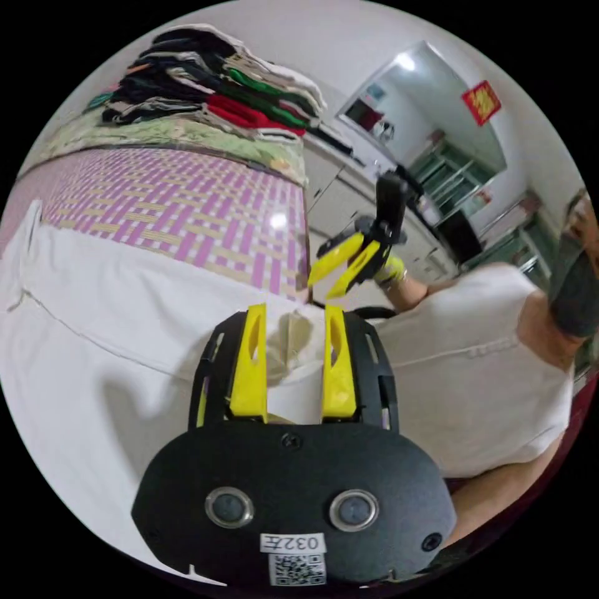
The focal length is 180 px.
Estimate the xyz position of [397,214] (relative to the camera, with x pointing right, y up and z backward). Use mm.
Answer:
(143, 135, -220)

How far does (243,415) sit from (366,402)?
0.050 metres

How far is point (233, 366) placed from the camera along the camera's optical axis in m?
0.077

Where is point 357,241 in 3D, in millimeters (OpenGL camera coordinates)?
(87, 99, -254)

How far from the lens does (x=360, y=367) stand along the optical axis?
3.09 inches

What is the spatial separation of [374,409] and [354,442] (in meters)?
0.020

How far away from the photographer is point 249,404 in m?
0.063

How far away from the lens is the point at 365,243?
0.262 m

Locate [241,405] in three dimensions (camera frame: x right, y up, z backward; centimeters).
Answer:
(-2.4, -4.0, -6.2)

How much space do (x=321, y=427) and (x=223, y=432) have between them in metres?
0.033

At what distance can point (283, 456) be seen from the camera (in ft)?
0.136

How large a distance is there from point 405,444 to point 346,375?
39 millimetres

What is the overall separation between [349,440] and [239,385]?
0.162ft

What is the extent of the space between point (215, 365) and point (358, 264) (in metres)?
0.220

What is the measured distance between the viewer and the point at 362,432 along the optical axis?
48 millimetres

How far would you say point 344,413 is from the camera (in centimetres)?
6.1

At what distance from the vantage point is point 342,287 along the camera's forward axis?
230 mm

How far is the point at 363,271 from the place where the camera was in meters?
0.245
